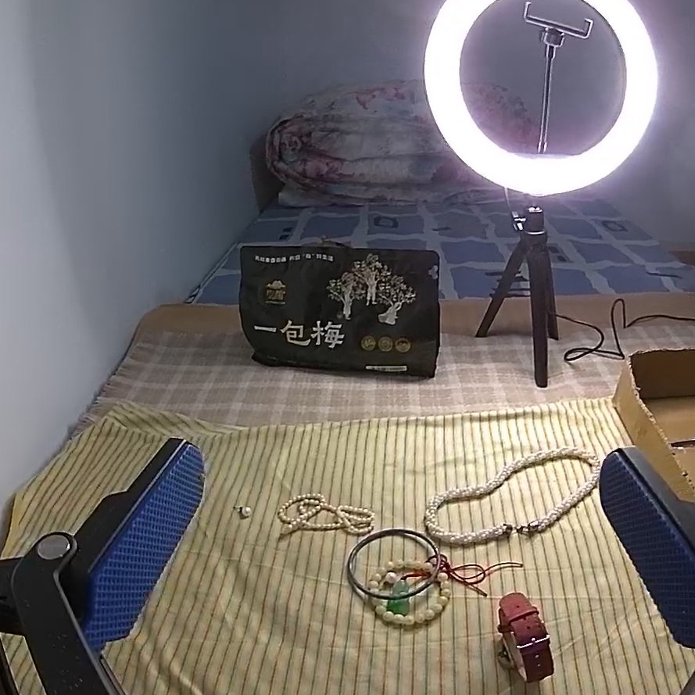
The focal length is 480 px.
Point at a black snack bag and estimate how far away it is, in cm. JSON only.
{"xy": [340, 313], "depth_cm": 53.8}
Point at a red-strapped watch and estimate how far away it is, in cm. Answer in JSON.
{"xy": [525, 634], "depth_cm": 22.7}
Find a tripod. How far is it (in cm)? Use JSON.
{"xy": [536, 266], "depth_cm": 52.9}
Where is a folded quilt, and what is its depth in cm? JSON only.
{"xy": [356, 145], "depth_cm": 117.8}
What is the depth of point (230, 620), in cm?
27.8
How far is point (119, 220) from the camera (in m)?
0.571
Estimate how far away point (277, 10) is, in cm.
132.1
